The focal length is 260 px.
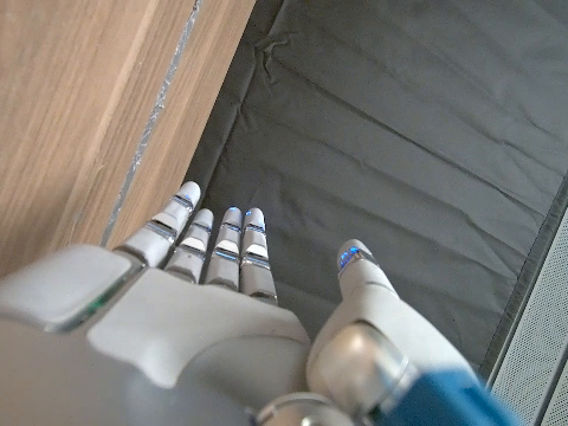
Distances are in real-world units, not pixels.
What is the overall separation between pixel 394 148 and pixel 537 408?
51.16 inches

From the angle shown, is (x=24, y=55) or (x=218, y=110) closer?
(x=24, y=55)

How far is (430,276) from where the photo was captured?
63.7 cm

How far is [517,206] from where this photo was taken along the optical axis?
2.214 ft

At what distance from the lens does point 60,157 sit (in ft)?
0.531

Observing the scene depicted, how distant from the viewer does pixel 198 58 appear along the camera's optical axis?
344mm

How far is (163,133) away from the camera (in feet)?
1.058

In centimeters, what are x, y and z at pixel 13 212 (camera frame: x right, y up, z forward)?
(-15.5, 0.0, 14.0)

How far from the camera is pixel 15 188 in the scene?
0.445ft

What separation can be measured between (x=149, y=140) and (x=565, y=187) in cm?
91.6

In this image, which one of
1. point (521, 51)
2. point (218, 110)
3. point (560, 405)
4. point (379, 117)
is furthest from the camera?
point (560, 405)

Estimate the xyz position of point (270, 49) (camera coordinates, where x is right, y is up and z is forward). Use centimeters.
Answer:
(-3.1, 30.9, 55.3)

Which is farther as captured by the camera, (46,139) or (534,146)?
(534,146)

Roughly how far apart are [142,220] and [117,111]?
198mm

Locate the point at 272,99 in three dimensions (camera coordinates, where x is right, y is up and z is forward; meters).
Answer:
(-0.026, 0.216, 0.556)

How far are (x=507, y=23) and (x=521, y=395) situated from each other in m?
1.369

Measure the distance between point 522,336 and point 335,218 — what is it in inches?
52.31

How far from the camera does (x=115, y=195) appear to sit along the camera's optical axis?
0.257 metres

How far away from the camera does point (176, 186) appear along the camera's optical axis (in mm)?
491

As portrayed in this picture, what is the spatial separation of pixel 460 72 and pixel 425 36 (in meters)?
0.111

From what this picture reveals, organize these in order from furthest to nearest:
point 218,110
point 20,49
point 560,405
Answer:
1. point 560,405
2. point 218,110
3. point 20,49

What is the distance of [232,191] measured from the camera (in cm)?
54.5
